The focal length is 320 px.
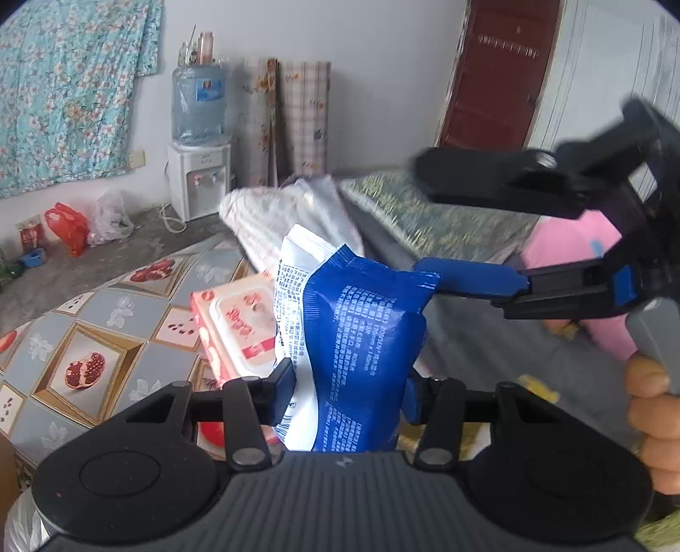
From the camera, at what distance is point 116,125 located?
1018 millimetres

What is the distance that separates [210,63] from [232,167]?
1.823ft

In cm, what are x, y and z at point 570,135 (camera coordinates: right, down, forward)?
(159.9, -105.0, 165.9)

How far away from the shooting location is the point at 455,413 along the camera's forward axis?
75 mm

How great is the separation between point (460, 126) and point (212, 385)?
2.604 metres

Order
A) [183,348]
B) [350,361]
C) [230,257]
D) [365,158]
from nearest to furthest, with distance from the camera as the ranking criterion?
[350,361]
[183,348]
[230,257]
[365,158]

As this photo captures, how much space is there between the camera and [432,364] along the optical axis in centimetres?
30.8

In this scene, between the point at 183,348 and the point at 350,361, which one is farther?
the point at 183,348

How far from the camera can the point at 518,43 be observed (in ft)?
5.243

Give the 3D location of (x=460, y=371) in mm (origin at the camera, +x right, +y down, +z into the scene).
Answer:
(117, 93, 303)

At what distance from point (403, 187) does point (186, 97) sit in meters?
1.098

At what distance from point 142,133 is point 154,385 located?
1411 mm

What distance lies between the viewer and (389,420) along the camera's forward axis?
0.412ft

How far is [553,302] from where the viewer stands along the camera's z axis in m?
0.113

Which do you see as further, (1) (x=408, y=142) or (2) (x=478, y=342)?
(1) (x=408, y=142)

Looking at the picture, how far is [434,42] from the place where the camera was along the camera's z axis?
173.1 cm

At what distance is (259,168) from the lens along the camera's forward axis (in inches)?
59.42
